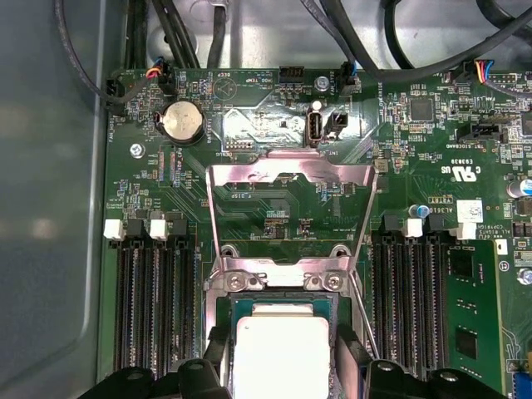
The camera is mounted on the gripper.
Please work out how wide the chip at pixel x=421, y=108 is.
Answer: 1.2 cm.
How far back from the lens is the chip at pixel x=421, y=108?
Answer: 17.0 cm.
